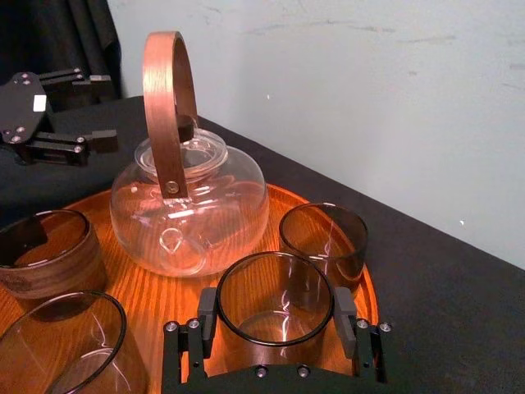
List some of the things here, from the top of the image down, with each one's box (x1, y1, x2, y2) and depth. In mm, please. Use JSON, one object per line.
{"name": "glass teapot", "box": [110, 32, 269, 277], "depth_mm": 242}
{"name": "round wooden tray", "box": [0, 186, 378, 393], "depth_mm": 260}

